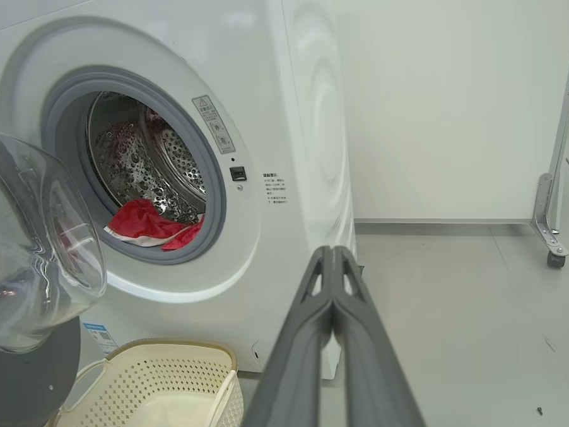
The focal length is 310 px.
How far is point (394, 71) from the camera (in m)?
0.785
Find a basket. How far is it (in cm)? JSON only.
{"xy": [161, 403], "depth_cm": 60.4}
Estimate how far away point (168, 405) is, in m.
0.601
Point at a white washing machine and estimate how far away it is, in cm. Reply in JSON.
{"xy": [65, 68], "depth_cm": 40.0}
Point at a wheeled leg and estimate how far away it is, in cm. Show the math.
Position in the image: (556, 258)
Edge pixels: (538, 185), (555, 268)
Apparent size = √((555 − 538)² + (268 − 185)²) = 85 px
Real size ≈ 22.8 cm
Depth = focal length × real size ÷ apparent size = 310 × 22.8 ÷ 85 = 83.2 cm
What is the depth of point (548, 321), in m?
0.673
